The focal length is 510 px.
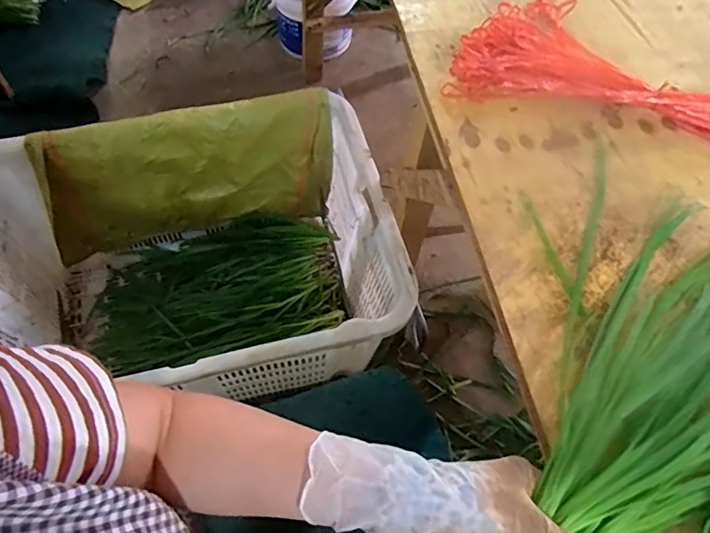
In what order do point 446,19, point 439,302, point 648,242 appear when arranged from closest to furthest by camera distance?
point 648,242
point 446,19
point 439,302

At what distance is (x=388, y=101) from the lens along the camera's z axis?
54.86 inches

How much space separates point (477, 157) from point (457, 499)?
33.8 centimetres

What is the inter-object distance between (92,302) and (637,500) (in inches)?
40.77

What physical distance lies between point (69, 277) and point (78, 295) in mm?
43

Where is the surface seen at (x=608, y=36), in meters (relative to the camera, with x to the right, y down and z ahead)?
(0.305, -0.277, 0.636)

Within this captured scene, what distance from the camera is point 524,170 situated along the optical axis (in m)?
0.53

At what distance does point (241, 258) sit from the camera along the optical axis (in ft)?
3.57

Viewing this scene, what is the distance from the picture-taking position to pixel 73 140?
33.08 inches

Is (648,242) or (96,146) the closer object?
(648,242)

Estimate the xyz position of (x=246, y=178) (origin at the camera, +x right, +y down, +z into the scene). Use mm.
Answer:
(-220, -177, 1028)

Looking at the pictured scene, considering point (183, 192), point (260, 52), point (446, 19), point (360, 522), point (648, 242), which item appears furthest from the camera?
point (260, 52)

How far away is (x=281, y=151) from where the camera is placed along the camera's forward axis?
3.212 feet

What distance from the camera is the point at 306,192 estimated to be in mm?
1098

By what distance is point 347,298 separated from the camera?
41.90 inches

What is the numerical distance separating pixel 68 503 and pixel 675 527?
15.51 inches

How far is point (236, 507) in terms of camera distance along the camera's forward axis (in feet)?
1.22

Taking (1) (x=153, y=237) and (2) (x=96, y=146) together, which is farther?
(1) (x=153, y=237)

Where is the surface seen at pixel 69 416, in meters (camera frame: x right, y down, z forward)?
(-0.164, 0.086, 0.285)

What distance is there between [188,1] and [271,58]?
1.444ft

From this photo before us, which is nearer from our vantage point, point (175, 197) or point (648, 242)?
point (648, 242)

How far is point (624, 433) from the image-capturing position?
37.8cm

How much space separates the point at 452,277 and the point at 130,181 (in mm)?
707
